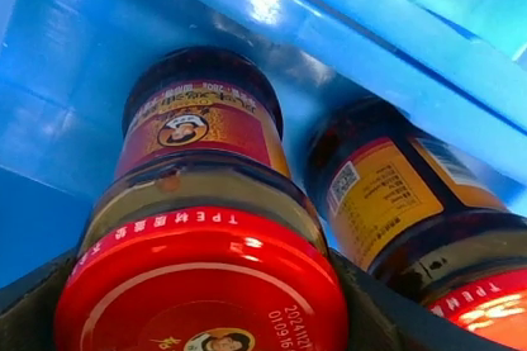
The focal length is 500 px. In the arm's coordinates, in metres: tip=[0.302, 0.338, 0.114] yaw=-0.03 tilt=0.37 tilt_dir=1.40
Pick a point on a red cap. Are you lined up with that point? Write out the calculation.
Red cap: at (202, 319)
Where the gripper would land: (204, 259)
Offset right in the picture ≈ -0.002 m
Offset up in the picture ≈ 0.018 m (as if seen from straight overhead; perspective puts the point's pixel below the landing spot)
Picture right, in the arm's axes = (cos(yaw), sin(yaw)) = (cos(-0.03), sin(-0.03)) = (1.000, -0.030)
Picture up, in the arm's axes = (-sin(yaw), cos(yaw)) = (0.030, 1.000)
Move = offset right × picture right + offset up × picture up = -0.002 × (1.000, -0.030) + 0.018 × (0.030, 1.000) = (-0.001, 0.018) m
New position = tip + move = (0.302, 0.338) + (-0.001, 0.018) = (0.301, 0.356) m
Length of the move = √((-0.001)² + 0.018²) = 0.018 m
Lined up (within 0.02 m)? 0.018 < 0.02, so yes
